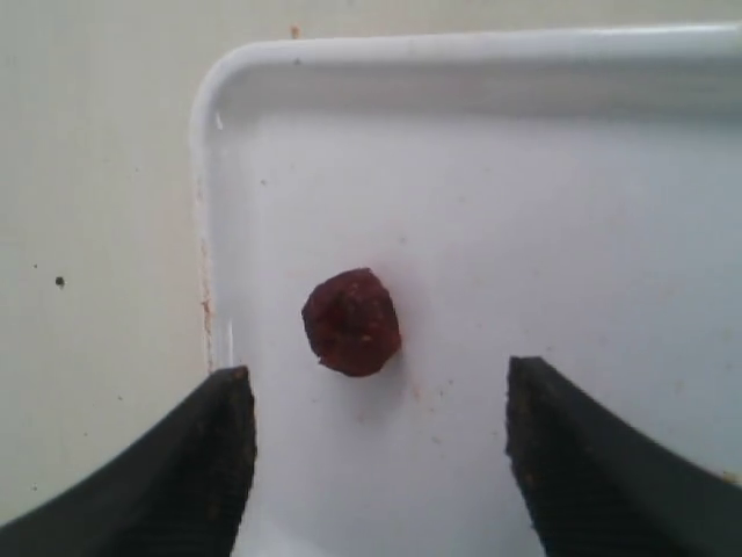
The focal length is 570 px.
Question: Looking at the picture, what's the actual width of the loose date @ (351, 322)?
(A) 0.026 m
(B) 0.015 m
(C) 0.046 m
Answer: A

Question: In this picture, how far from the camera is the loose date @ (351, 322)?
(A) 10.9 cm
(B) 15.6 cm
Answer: B

